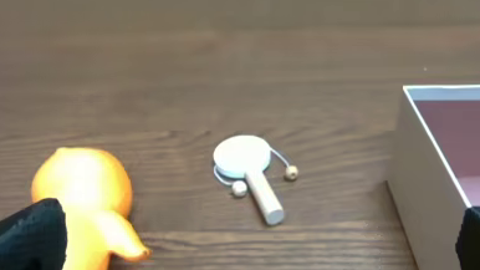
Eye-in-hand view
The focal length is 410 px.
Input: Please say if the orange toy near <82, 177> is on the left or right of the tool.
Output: left
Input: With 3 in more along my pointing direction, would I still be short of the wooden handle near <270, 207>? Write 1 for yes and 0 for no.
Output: 1
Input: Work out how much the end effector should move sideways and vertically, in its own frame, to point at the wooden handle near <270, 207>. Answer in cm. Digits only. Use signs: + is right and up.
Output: [0.3, -14.3]
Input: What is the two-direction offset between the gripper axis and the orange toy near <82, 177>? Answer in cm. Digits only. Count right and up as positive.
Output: [-12.1, -10.3]
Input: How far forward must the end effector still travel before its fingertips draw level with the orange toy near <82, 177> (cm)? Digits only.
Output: 13.7
